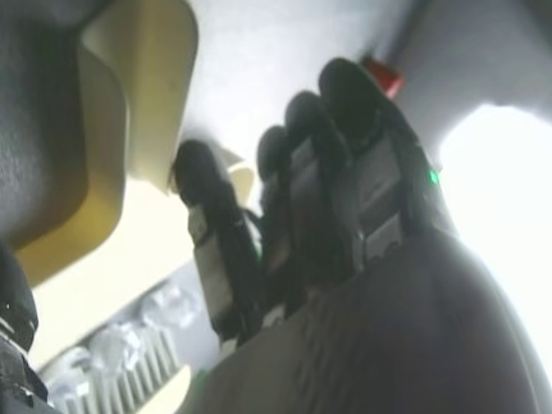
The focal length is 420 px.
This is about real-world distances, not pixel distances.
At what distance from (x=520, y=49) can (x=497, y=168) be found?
0.101m

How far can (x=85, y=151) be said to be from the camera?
0.157 metres

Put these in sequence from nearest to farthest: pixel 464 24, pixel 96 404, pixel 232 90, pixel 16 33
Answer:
pixel 16 33 < pixel 232 90 < pixel 96 404 < pixel 464 24

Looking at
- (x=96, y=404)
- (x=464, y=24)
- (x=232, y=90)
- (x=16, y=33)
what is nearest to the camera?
(x=16, y=33)

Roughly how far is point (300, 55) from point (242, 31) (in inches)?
2.58

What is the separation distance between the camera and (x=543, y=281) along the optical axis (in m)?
0.431

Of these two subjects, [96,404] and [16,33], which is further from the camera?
[96,404]

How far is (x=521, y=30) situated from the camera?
348 millimetres

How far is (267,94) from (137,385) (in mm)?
230

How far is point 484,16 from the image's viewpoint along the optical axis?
360 millimetres

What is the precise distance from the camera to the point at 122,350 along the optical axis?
0.800 feet

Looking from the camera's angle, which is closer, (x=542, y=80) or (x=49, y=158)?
(x=49, y=158)

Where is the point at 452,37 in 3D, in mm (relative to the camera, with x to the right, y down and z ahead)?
(151, -144, 377)

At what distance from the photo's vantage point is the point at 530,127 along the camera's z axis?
14.24 inches

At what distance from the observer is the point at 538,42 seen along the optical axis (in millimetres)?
344

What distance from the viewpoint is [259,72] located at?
22.7 centimetres

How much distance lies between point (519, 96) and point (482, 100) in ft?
0.095

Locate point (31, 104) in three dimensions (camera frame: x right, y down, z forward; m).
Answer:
(-0.073, -0.031, 0.130)

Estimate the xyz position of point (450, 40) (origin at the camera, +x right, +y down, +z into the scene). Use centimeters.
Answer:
(15.0, -14.3, 37.8)

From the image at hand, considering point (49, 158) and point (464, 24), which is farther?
point (464, 24)

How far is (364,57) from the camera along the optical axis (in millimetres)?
341

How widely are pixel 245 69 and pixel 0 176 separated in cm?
12.2

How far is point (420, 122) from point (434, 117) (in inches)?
0.56
